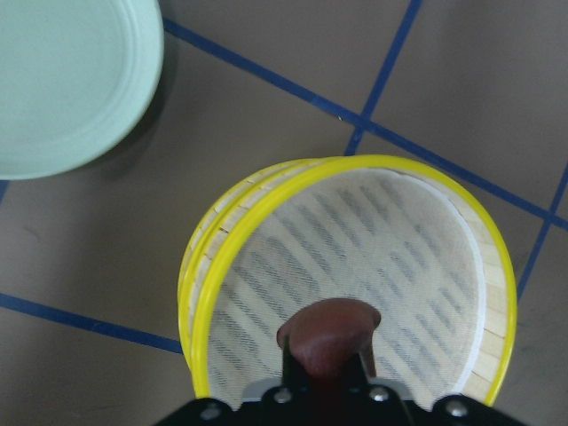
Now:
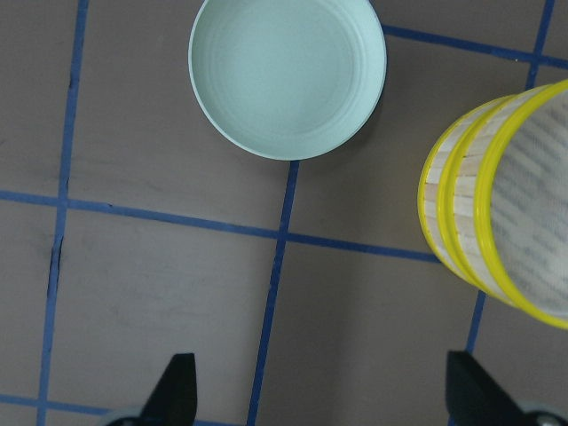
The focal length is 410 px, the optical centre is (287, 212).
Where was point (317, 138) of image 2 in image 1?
[41, 151]
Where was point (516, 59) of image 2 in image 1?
[340, 118]
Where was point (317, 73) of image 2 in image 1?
[65, 60]
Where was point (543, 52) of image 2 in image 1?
[372, 118]
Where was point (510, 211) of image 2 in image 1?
[267, 316]
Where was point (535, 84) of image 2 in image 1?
[356, 152]
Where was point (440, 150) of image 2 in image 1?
[216, 209]
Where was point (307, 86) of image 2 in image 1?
[46, 75]
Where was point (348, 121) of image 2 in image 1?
[93, 139]
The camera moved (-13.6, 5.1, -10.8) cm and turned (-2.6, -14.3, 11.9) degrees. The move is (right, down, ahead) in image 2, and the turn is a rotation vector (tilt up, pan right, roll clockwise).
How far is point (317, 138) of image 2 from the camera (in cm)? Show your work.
In image 1: (41, 151)
Lens distortion: small
Corrected for the turn = (41, 151) rotated by (2.6, 14.3, -11.9) degrees = (155, 176)
Disparity in x = 155 - 317 = -162 px
Pixels from centre = 155 - 287 = -132 px
Depth = (focal length * move right - pixels from centre * move ahead) / disparity = (410 * (-13.6) - (-132) * (-10.8)) / (-162) = (-5576 - 1425.6) / (-162) = -7001.6 / (-162) = 43.2 cm
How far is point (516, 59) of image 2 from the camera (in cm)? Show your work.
In image 1: (340, 118)
Lens distortion: small
Corrected for the turn = (340, 118) rotated by (2.6, 14.3, -11.9) degrees = (426, 71)
Disparity in x = 426 - 516 = -90 px
Pixels from centre = 426 - 287 = 139 px
Depth = (focal length * move right - pixels from centre * move ahead) / disparity = (410 * (-13.6) - 139 * (-10.8)) / (-90) = (-5576 - (-1501.2)) / (-90) = -4074.8 / (-90) = 45.3 cm
